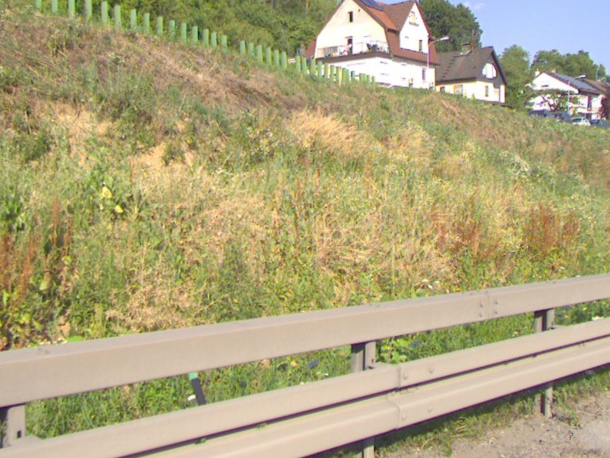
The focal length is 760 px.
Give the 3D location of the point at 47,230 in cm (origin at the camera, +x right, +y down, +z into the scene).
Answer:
(-192, 2, 554)

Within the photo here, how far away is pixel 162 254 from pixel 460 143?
16366 millimetres

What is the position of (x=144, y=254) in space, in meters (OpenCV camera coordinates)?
(-1.43, 0.22, 6.69)

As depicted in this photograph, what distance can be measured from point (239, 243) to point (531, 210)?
6.69 metres

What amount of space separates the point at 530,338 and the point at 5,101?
795 cm

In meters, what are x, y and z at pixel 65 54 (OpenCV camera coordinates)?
(-4.50, -3.15, 13.85)

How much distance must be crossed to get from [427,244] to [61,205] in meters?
4.91

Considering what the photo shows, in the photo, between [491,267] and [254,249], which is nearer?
[254,249]

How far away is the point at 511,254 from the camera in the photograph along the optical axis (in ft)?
36.0

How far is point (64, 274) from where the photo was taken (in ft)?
21.2

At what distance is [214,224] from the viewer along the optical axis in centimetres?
678

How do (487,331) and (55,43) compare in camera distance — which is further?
(55,43)

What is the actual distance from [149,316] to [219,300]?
0.64 m

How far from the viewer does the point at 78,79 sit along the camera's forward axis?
12158mm

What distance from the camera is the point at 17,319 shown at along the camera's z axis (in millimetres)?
5718

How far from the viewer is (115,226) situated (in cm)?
701

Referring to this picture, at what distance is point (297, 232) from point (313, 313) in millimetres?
1105

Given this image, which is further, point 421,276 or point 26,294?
point 421,276

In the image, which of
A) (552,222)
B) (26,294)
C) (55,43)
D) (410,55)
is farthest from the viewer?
(410,55)

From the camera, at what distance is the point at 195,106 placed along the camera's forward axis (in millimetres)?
15440

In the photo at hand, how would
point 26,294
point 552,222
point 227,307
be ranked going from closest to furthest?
1. point 26,294
2. point 227,307
3. point 552,222

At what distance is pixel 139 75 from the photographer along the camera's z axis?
43.1ft

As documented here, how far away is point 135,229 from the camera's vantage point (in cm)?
724
